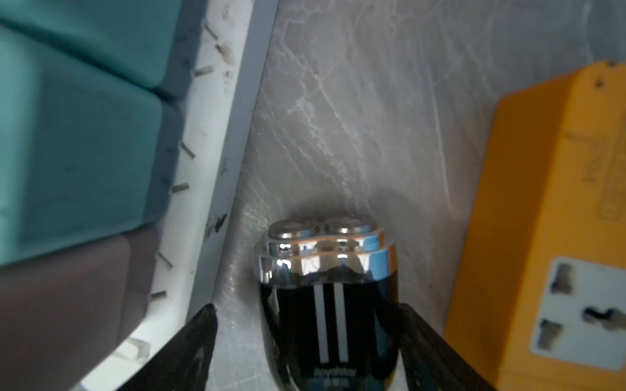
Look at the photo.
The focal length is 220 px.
How far does the mauve adapter at (67,298) sit to either side of the jaws?
6.1 cm left
Vertical misalignment, gripper frame, to the mauve adapter at (67,298): how much and which way?
4.0 cm up
